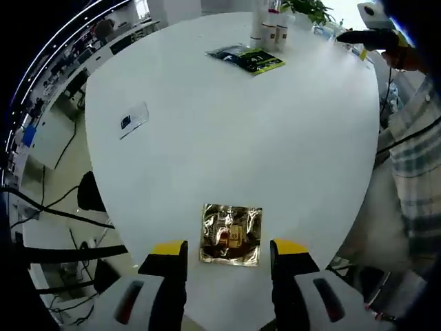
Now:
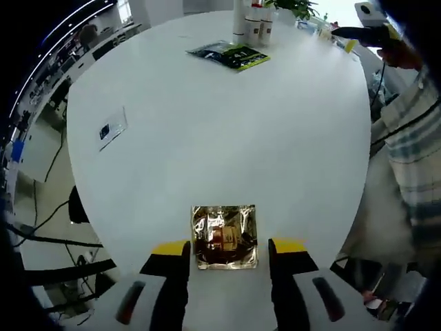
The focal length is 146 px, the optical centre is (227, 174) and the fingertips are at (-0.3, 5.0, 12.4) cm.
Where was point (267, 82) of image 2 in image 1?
[280, 87]
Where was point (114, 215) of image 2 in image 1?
[129, 203]
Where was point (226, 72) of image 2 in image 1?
[243, 75]
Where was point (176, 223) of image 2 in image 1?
[185, 217]
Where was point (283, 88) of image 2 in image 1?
[296, 93]
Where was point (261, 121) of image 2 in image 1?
[273, 124]
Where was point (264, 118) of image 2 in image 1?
[276, 121]
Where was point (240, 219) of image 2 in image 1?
[247, 220]
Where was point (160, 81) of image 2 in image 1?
[180, 79]
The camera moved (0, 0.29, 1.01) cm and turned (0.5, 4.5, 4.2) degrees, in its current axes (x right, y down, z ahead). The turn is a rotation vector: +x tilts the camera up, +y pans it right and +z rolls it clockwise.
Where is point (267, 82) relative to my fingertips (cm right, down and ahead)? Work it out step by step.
Same point in image 1: (280, 87)
Lens distortion: too large to triangulate
Depth ≈ 19.9 cm
Right of the camera ≈ 6.6 cm
Down from the camera ≈ -15.2 cm
From the fingertips = (right, down, depth) − fingertips = (6.6, -15.2, 19.9) − (-0.3, 5.0, 12.4) = (6.9, -20.2, 7.5) cm
Between the fingers? no
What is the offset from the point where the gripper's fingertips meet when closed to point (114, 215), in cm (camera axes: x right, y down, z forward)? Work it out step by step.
Same point in image 1: (129, 203)
Lens distortion: too large to triangulate
Depth ≈ 12.9 cm
Right of the camera ≈ -13.3 cm
Down from the camera ≈ 4.8 cm
From the fingertips = (right, down, depth) − fingertips = (-13.3, 4.8, 12.9) − (-0.3, 5.0, 12.4) = (-13.0, -0.2, 0.5) cm
Between the fingers? no
